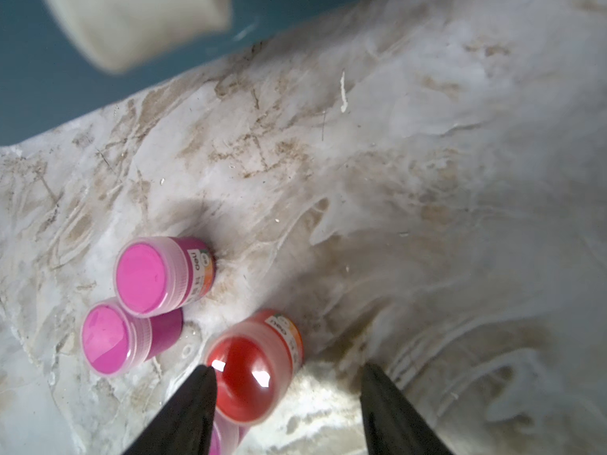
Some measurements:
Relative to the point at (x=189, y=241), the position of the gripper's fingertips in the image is lower.
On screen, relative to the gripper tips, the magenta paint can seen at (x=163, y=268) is higher.
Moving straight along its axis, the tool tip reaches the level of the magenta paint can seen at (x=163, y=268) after 3.1 centimetres.
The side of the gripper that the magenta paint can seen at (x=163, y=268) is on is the left.
